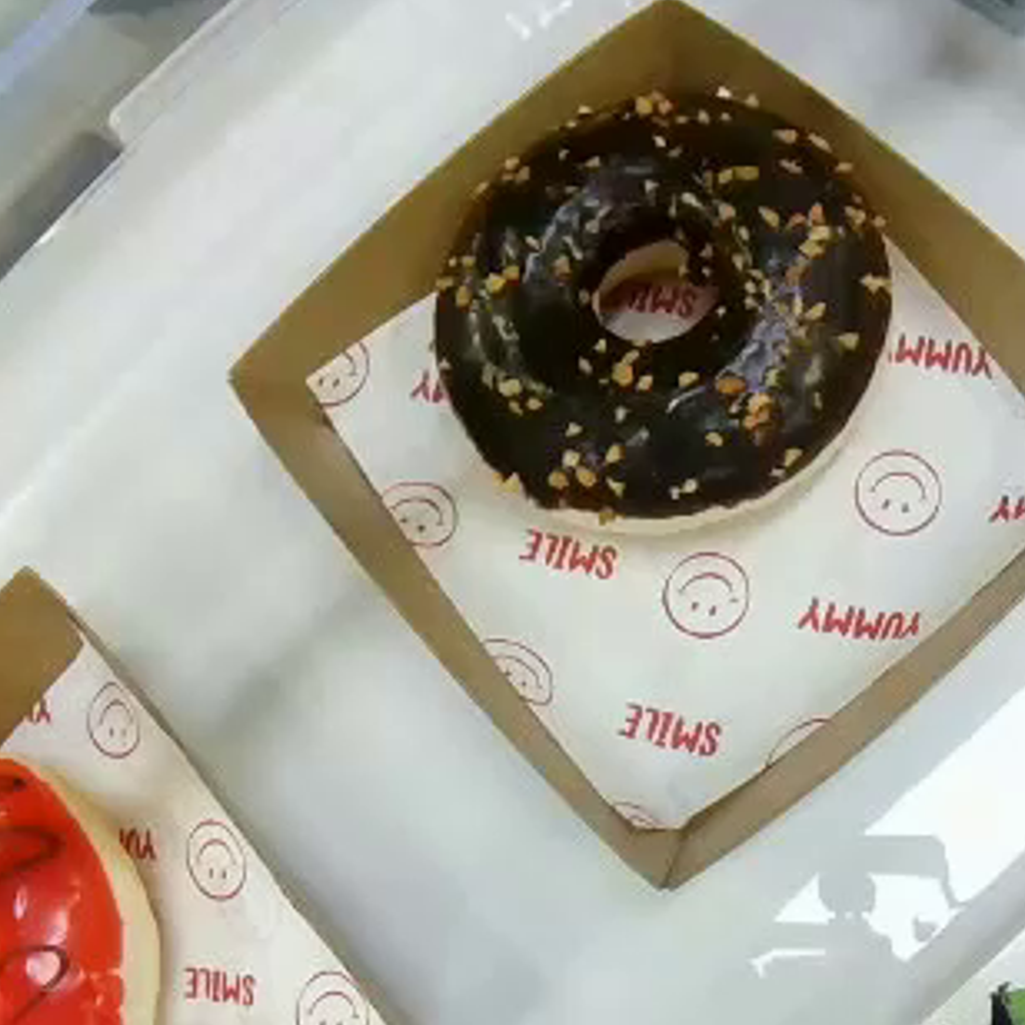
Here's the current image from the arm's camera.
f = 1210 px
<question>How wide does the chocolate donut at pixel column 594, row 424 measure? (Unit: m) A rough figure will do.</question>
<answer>about 0.09 metres</answer>
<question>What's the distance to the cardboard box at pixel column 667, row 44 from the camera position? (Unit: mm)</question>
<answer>about 233 millimetres</answer>
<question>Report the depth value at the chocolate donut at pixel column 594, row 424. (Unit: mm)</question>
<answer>about 221 millimetres</answer>
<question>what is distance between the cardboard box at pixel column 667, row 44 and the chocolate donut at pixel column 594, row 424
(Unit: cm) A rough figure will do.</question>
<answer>about 9 centimetres</answer>
